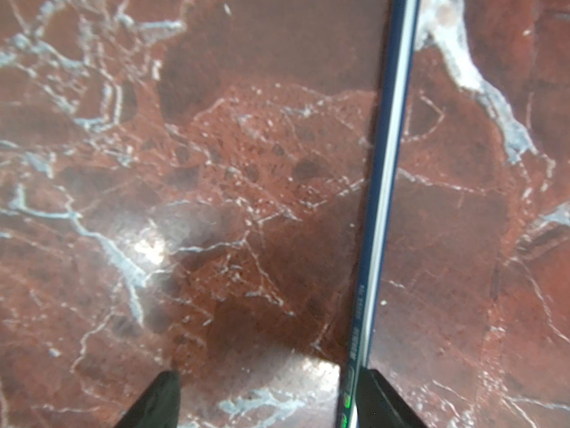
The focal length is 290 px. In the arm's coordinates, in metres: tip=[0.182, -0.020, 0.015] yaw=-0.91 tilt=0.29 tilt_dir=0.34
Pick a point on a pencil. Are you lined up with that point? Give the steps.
Pencil: pixel (383, 194)
Going straight down, the gripper lands at: (265, 367)
Gap right in the image ≈ 0.036 m
Gap up in the image ≈ 0.058 m
Image right, in the arm's axes = (cos(yaw), sin(yaw)) = (cos(-0.91), sin(-0.91)) = (0.614, -0.790)
Image up, in the arm's axes = (-sin(yaw), cos(yaw)) = (0.790, 0.614)
Move = gap right × image right + gap up × image up = 0.036 × (0.614, -0.790) + 0.058 × (0.790, 0.614) = (0.068, 0.007) m
Goal = tip + move = (0.182, -0.020) + (0.068, 0.007) = (0.250, -0.013) m
Distance to move = √(0.068² + 0.007²) = 0.068 m
Lined up (within 0.02 m)? 0.068 ≥ 0.02, so no
